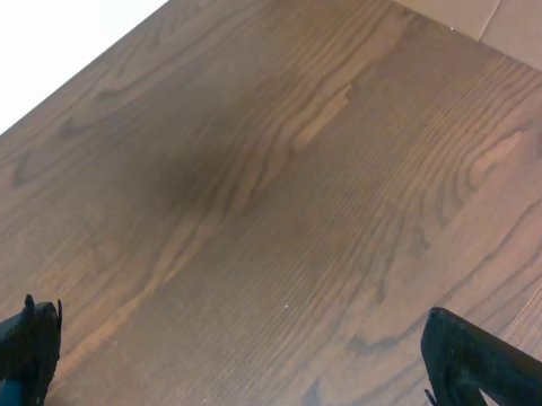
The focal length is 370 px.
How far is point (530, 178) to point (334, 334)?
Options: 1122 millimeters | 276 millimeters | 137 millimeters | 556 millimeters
276 millimeters
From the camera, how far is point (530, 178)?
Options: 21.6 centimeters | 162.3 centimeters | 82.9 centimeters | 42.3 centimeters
42.3 centimeters
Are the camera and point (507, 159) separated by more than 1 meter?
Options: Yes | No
No
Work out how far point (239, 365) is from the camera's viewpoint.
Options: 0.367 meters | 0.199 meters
0.367 meters
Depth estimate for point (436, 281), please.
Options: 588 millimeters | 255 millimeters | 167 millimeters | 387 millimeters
387 millimeters
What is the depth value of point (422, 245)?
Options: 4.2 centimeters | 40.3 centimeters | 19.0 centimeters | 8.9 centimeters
40.3 centimeters
